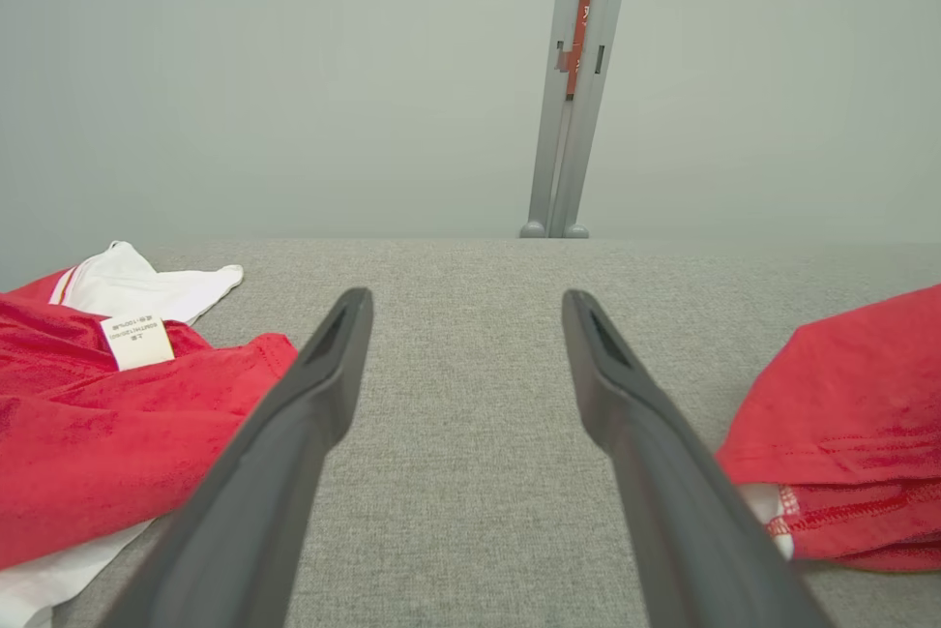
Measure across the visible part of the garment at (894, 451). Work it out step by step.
True span ≈ 12.1 cm
Edge pixels: (894, 298), (894, 570)
Span in the image = 570 − 298 = 272 px
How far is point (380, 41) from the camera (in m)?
0.60
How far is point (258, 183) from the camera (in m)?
0.69
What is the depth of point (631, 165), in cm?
69.5
